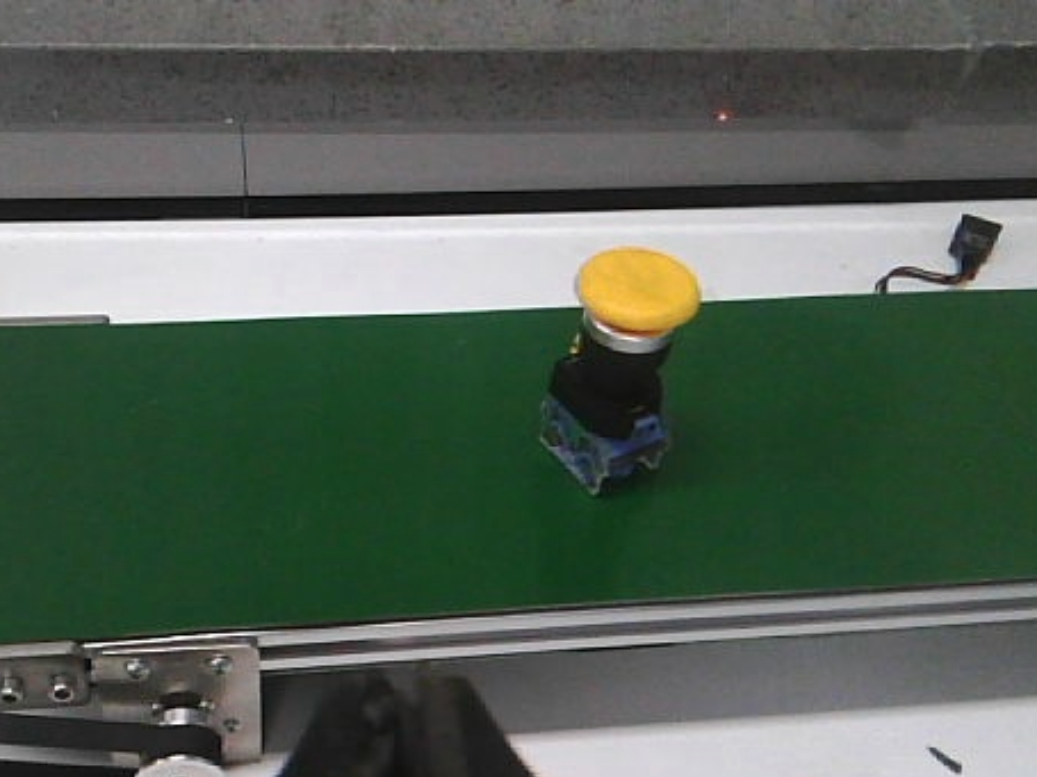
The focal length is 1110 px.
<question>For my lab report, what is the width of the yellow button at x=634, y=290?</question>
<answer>0.037 meters</answer>
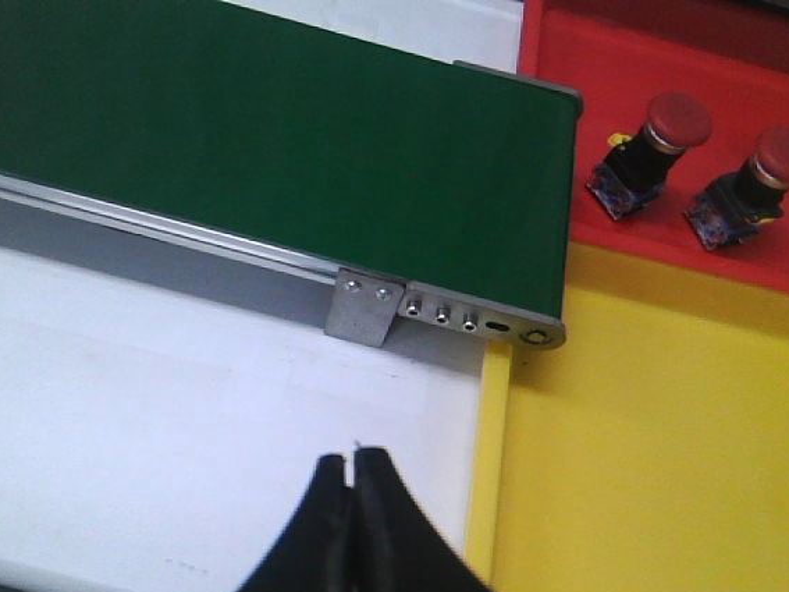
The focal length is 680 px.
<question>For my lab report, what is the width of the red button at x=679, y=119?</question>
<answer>0.035 meters</answer>
